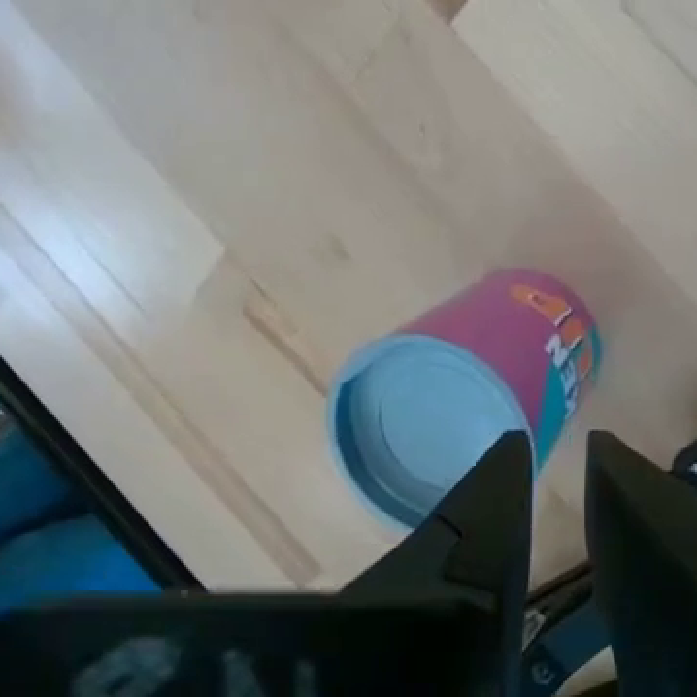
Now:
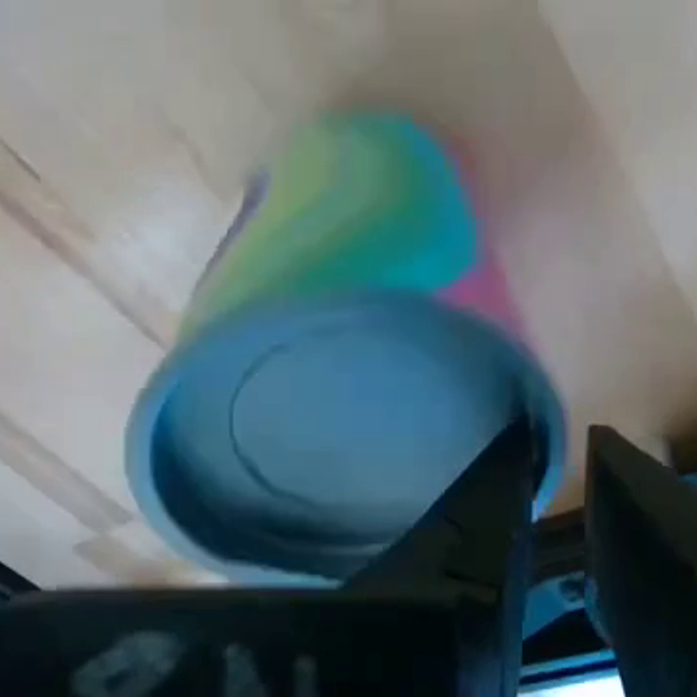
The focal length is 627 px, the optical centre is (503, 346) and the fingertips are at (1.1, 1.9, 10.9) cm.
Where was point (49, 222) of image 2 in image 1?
[273, 326]
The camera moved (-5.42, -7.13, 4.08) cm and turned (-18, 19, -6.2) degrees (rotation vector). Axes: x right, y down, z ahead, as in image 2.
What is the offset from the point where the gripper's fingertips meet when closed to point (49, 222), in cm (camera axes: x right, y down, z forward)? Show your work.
Same point in image 1: (273, 326)
Lens distortion: small
Without the rotation = (273, 326) rotated by (18, -19, 6.2) degrees = (-24, 43)
Shift in y = 43 - 222 = -179 px
Pixels from centre = 43 - 346 = -303 px
Depth = (focal length × move down - pixels from centre × move ahead) / shift = (627 × (-7.13) - (-303) × 4.08) / (-179) = (-4470.51 - (-1236.24)) / (-179) = -3234.27 / (-179) = 18.1 cm
Right of the camera ≈ -13.3 cm
Down from the camera ≈ -3.6 cm
From the fingertips = (right, down, depth) - fingertips = (-13.3, -3.6, 18.1) - (1.1, 1.9, 10.9) = (-14.4, -5.5, 7.2) cm
Is that point where the fingertips would close? no
